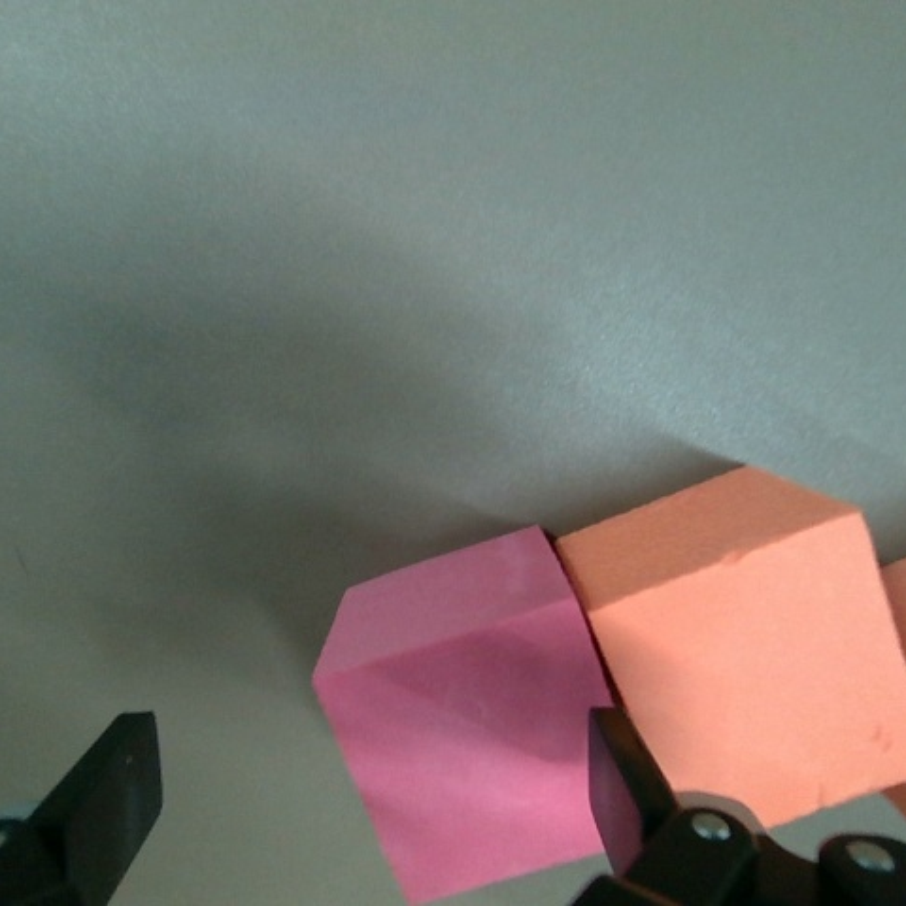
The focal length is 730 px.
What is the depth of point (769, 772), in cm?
15.4
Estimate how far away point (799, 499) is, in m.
0.163
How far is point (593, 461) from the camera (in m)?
0.204
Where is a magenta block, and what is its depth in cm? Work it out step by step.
Position in the image: (467, 727)
Opposite edges: (349, 771), (609, 680)
Apparent span = √((609 − 349)² + (771 − 680)²) = 275 px
Real span ≈ 6.0 cm
Distance from the camera = focal length × real span ÷ apparent span = 730 × 6.0 ÷ 275 = 15.9 cm
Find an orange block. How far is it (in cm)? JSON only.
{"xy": [740, 633], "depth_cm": 15.0}
